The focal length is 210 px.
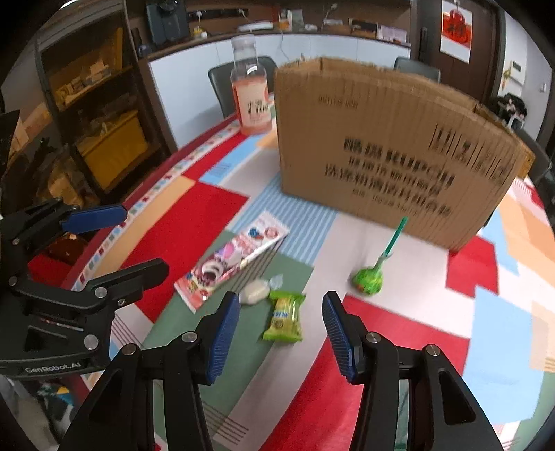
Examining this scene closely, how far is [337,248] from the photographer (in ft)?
0.701

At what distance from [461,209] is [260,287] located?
20.5cm

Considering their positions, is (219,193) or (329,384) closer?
(329,384)

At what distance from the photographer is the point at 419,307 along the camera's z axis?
0.545ft

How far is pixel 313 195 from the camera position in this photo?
238 mm

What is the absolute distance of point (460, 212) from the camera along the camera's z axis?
0.496ft

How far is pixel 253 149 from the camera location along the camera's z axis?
33.8 centimetres

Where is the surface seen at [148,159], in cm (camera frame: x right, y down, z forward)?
(-71.8, -42.9, 94.1)

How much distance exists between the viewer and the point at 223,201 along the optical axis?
0.267 metres

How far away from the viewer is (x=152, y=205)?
0.274 metres

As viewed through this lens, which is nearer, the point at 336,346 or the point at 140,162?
the point at 336,346

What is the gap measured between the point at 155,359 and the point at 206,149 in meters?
0.364

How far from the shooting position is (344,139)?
0.163 m

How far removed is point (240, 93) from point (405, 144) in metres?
0.292

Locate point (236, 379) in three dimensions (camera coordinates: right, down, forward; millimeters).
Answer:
(-37, 116, 147)

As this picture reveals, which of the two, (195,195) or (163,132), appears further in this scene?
(163,132)

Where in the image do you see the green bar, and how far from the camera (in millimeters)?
(284,316), 164 millimeters

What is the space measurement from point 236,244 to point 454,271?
24.4 cm
